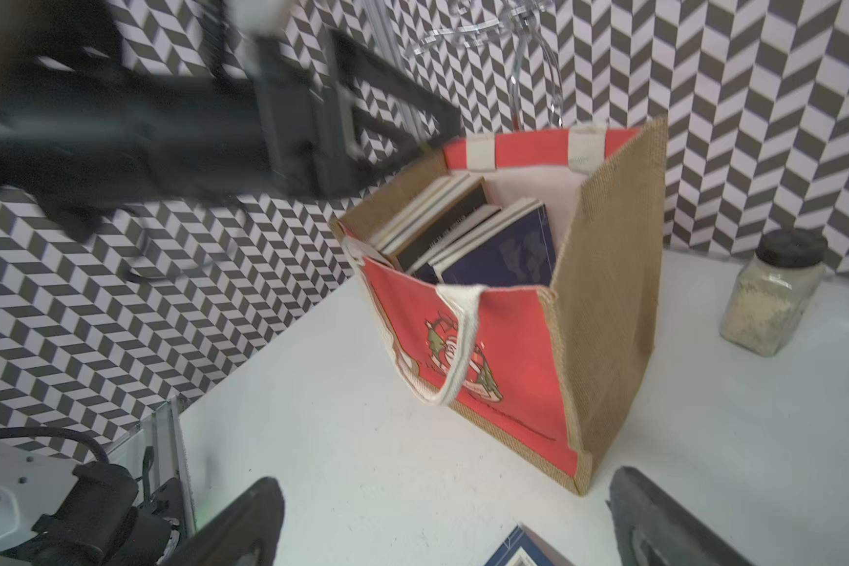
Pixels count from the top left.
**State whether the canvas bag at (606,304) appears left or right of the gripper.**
right

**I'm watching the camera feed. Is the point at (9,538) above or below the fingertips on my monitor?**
below

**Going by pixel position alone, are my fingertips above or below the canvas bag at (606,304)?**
below

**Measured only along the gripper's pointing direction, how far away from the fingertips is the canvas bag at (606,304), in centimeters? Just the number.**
15

